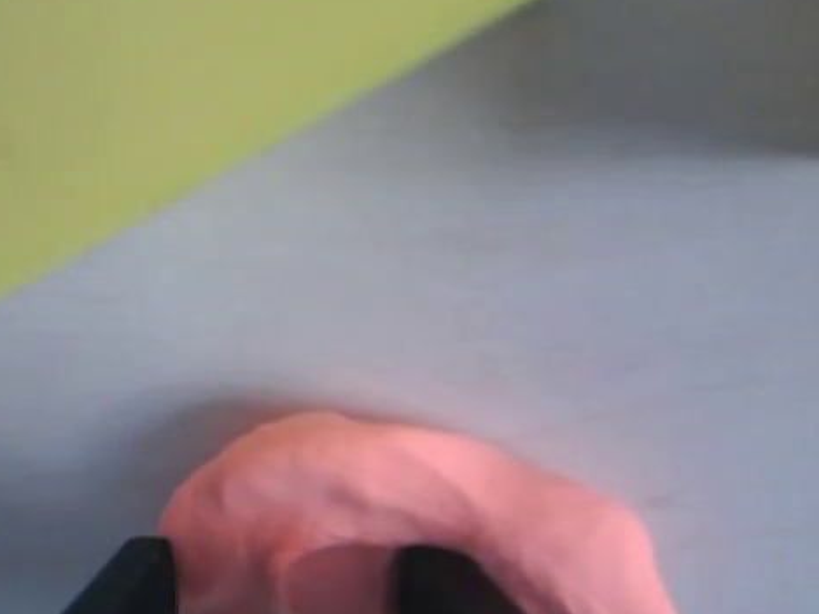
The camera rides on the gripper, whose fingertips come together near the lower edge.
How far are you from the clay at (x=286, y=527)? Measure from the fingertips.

0.013 metres

